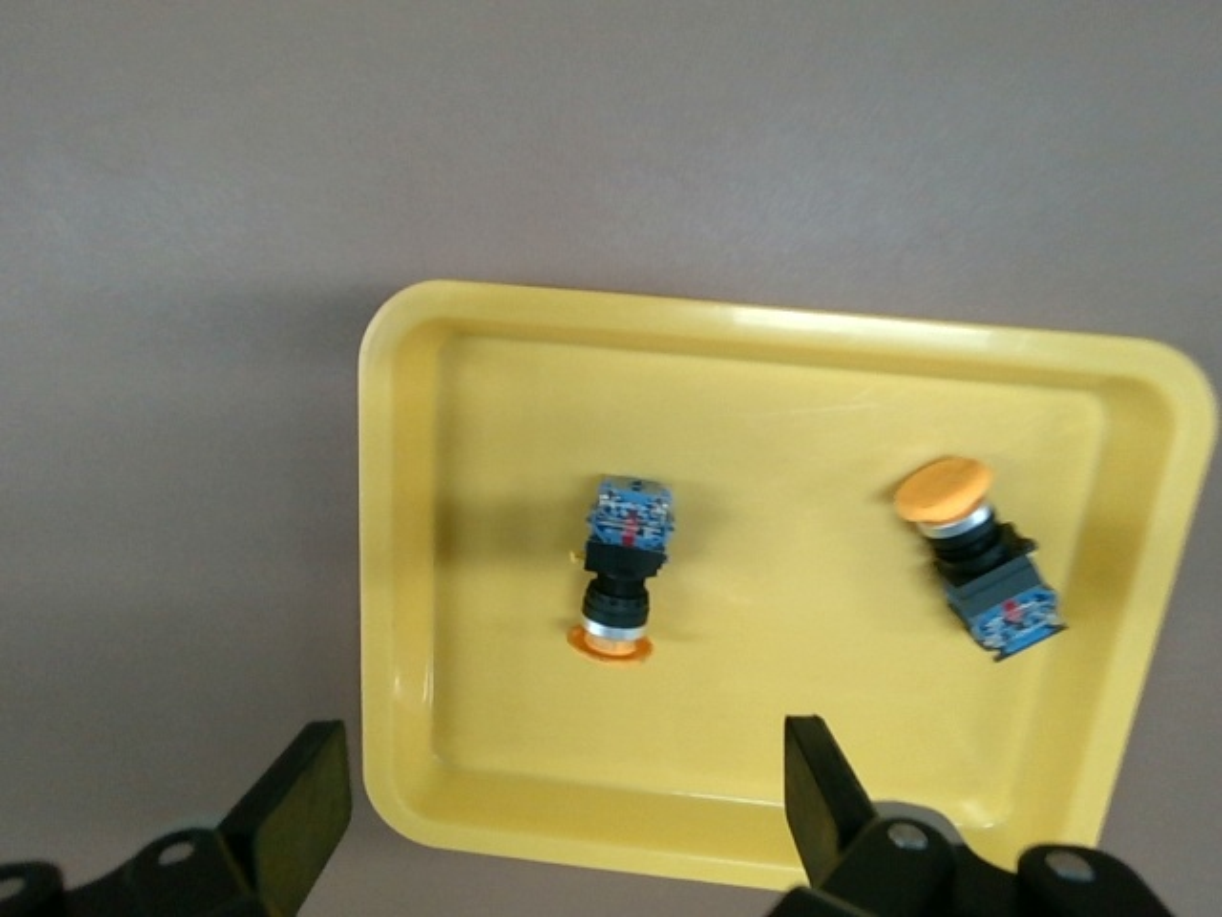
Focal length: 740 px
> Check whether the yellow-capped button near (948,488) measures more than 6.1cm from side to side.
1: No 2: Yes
1
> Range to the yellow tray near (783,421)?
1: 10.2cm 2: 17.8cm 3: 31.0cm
3
